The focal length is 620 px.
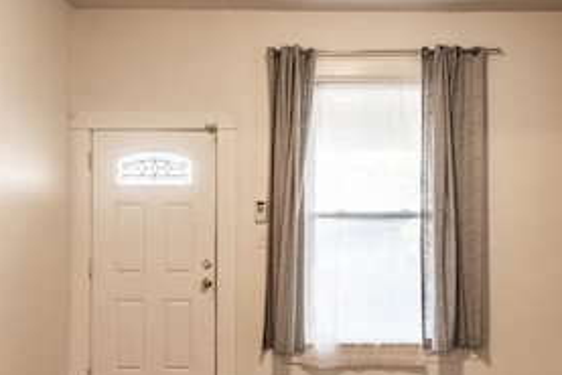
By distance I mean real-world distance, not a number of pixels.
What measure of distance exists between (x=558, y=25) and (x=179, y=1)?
2.62m

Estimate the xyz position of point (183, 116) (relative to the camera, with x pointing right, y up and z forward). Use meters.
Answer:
(-0.65, 0.46, 4.55)

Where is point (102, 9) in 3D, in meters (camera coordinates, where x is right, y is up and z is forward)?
(-1.20, 1.19, 4.72)

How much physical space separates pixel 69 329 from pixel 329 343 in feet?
5.92

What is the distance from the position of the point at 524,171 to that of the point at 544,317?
3.41 ft

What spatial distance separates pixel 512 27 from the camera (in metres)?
4.42

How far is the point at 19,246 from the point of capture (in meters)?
3.83

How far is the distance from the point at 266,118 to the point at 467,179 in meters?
1.46

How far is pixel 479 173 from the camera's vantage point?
4.18 m

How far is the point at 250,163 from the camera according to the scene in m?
4.47

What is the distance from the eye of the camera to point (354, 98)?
4400mm

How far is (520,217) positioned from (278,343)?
190 cm

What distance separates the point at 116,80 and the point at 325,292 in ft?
6.81

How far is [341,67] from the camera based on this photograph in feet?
14.6

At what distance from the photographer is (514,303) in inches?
163

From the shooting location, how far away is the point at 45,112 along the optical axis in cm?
426

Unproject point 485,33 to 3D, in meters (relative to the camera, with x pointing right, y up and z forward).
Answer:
(1.45, 1.06, 4.43)

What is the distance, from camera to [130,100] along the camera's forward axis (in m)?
4.62
